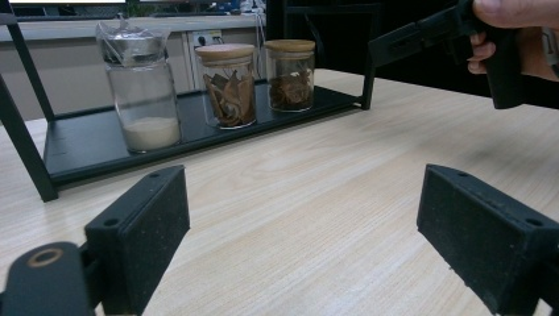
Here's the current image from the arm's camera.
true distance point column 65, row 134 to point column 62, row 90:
133.7 centimeters
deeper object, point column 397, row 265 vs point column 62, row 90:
point column 62, row 90
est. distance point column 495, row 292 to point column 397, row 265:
10.6 centimeters
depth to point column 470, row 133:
33.7 centimeters
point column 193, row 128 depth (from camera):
34.5 centimeters
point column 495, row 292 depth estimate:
6.7 centimeters
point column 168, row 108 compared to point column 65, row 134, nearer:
point column 168, row 108
